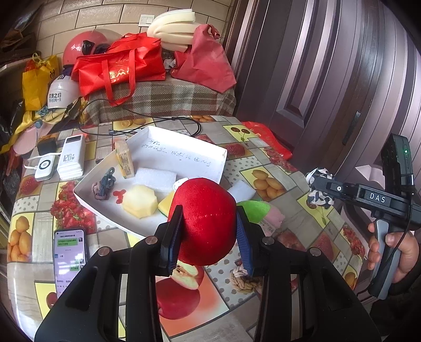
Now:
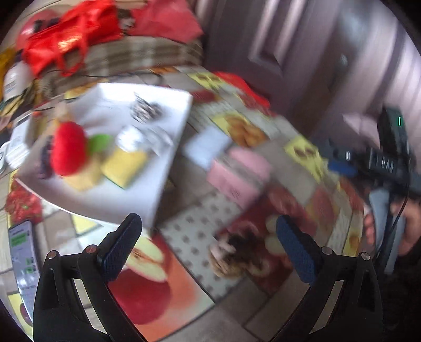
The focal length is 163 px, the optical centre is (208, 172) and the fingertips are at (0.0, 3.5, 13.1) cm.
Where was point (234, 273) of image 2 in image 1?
[247, 289]
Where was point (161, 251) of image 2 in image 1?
[197, 269]
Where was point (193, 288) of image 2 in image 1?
[216, 297]
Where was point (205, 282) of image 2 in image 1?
[225, 294]
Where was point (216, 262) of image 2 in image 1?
[236, 280]
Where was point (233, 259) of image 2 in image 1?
[247, 279]
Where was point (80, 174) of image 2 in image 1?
[138, 204]
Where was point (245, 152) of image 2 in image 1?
[265, 202]
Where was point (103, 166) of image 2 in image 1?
[158, 202]
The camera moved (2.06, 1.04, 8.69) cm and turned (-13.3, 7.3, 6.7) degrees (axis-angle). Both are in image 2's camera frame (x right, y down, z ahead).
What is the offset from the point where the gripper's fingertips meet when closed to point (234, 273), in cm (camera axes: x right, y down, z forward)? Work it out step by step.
Match in image 1: (247, 289)
Lens distortion: too large to triangulate
Depth by eye ~ 15.2 cm
Right of the camera ~ 2.9 cm
Down from the camera ~ 11.2 cm
From the fingertips = (right, down, depth) - fingertips = (2.9, 11.2, 15.2) - (0.0, 3.5, 13.1) = (2.9, 7.7, 2.1) cm
Between the fingers? no
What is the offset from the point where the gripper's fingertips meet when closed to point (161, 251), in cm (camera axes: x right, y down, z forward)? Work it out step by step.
Match in image 1: (197, 269)
Lens distortion: too large to triangulate
Depth by eye ~ 16.8 cm
Right of the camera ~ -5.5 cm
Down from the camera ~ 9.3 cm
From the fingertips = (right, down, depth) - fingertips = (-5.5, 9.3, 16.8) - (0.0, 3.5, 13.1) = (-5.5, 5.8, 3.7) cm
Between the fingers? no
